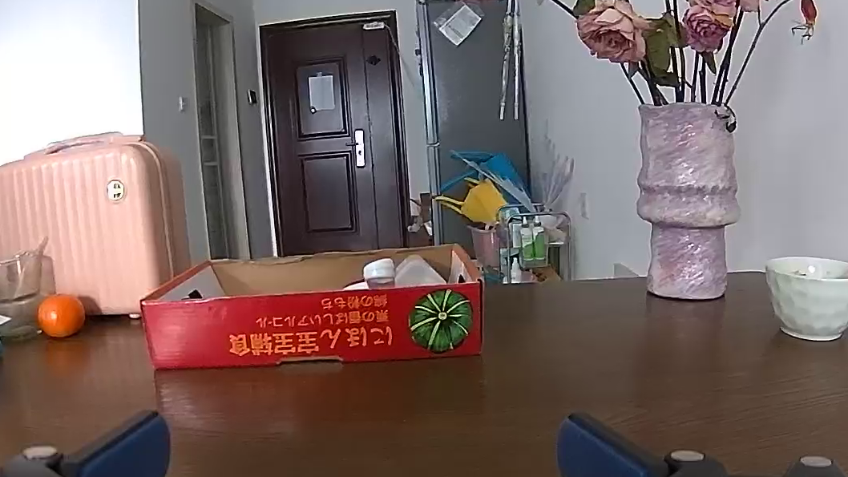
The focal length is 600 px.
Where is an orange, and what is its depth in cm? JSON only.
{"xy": [62, 316], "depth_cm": 69.3}
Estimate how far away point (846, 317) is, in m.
0.453
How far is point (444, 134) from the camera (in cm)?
323.4
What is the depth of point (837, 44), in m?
0.531
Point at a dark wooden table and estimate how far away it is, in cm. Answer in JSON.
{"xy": [525, 404], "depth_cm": 43.4}
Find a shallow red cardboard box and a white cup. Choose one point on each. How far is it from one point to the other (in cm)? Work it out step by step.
Shallow red cardboard box: pixel (316, 328), depth: about 55.1 cm
White cup: pixel (813, 296), depth: about 45.6 cm
Gap in the image plane: about 47.8 cm
Depth gap = 55.1 - 45.6 = 9.5 cm
Distance = sqrt(gap in the image plane^2 + depth gap^2) = sqrt(47.8^2 + 9.5^2) = 48.7 cm
